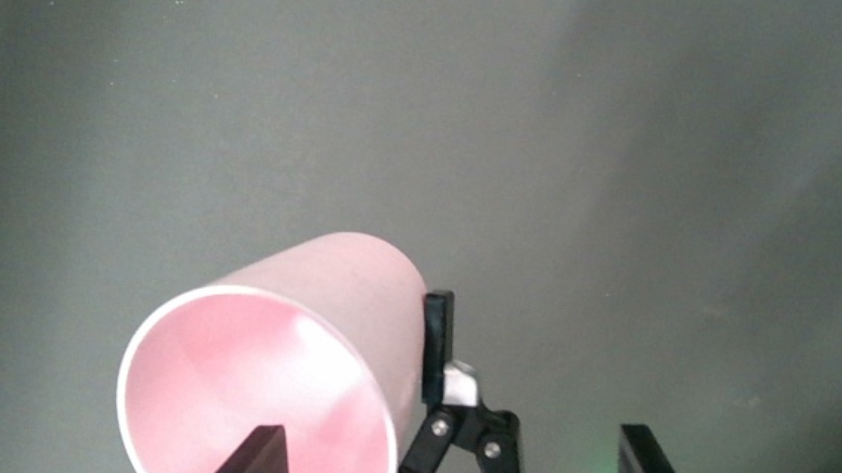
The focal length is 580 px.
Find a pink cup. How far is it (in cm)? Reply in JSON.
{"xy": [305, 341], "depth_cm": 22.6}
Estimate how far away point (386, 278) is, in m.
0.20
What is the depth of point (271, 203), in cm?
56.7
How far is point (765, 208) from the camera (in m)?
0.57
